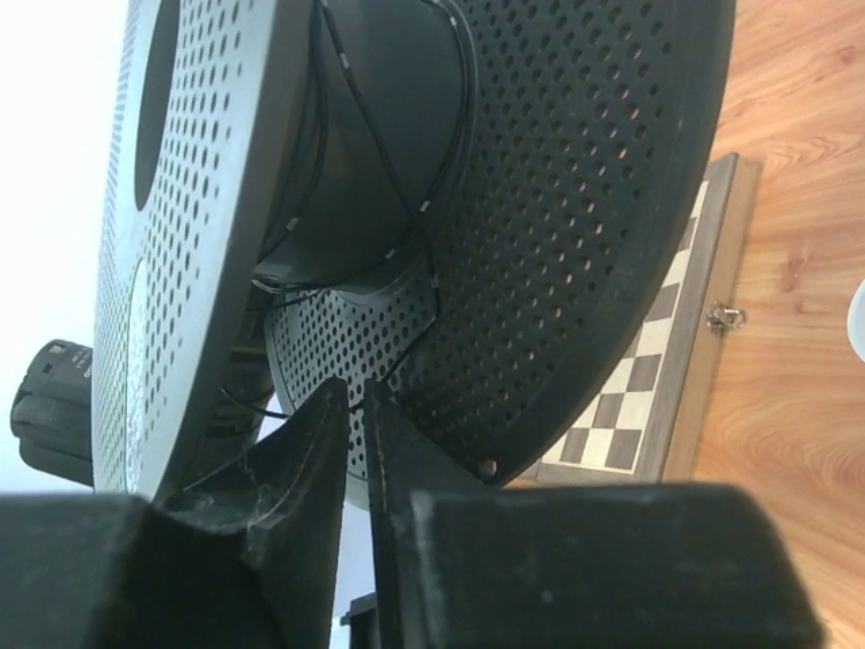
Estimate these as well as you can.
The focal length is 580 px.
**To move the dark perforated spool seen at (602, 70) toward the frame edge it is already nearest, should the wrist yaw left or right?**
left

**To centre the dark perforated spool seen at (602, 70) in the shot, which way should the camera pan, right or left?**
right

